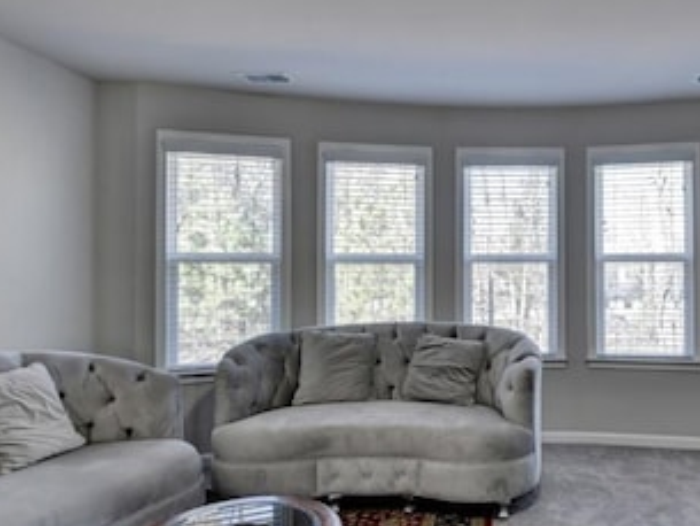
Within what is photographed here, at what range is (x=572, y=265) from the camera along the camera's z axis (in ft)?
15.1

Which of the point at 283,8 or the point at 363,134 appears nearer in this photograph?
the point at 283,8

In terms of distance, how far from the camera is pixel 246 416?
3931mm

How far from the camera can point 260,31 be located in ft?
11.5

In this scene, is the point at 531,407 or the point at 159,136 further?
the point at 159,136

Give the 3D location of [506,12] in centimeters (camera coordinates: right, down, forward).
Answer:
(74, -117, 299)

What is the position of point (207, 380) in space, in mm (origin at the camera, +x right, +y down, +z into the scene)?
(-893, 779, 4652)

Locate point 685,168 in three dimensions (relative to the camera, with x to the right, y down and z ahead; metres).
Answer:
(2.38, -0.68, 4.29)

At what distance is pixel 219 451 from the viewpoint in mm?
3717

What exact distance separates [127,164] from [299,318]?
1481 millimetres

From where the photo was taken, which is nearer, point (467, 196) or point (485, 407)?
point (485, 407)

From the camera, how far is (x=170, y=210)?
4642 millimetres

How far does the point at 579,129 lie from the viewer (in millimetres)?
4613

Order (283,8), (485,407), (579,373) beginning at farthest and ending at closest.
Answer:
(579,373), (485,407), (283,8)

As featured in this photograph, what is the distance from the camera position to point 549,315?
15.3 ft

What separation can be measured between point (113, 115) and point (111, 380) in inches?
73.2

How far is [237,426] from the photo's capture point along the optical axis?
12.3 ft

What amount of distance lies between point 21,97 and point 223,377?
74.9 inches

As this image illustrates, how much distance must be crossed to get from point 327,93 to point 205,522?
2.99m

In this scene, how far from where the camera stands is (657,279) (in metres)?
4.38

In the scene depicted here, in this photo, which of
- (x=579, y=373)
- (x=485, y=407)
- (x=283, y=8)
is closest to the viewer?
(x=283, y=8)

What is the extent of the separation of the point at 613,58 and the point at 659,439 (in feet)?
8.81

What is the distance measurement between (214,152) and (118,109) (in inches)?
25.0
